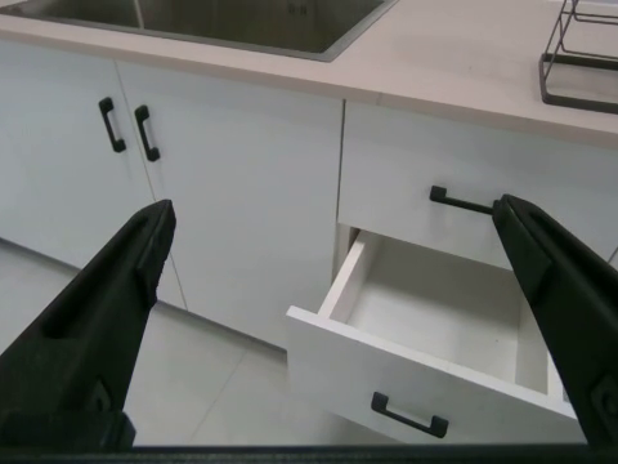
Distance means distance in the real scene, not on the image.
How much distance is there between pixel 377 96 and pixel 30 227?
3.362ft

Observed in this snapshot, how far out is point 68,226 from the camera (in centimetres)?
102.0

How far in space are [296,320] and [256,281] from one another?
0.33 metres

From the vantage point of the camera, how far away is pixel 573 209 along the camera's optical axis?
516 millimetres

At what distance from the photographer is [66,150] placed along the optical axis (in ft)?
2.77

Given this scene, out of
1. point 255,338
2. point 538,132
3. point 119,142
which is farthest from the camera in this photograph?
point 255,338

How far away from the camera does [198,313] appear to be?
3.351 ft

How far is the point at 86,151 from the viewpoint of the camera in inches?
32.23

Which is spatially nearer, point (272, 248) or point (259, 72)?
point (259, 72)

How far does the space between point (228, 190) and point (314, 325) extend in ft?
1.02

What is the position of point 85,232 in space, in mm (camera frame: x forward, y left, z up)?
(1008, 537, -2)

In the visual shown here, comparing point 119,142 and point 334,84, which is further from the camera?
point 119,142

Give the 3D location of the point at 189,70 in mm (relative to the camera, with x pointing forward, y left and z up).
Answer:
(589, 166, 225)

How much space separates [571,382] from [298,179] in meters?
0.57

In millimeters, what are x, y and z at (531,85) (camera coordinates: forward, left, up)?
(526, -278, 183)

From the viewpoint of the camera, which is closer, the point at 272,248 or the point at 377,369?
the point at 377,369

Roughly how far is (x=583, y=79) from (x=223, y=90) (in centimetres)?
47.9

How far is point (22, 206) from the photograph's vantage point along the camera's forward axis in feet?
3.45

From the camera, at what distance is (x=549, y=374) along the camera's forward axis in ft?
1.73

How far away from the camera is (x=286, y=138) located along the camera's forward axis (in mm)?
615

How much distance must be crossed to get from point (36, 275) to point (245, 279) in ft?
2.51

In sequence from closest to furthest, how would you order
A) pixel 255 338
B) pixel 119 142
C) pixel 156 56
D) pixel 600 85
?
pixel 600 85
pixel 156 56
pixel 119 142
pixel 255 338

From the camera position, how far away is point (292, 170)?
0.65m
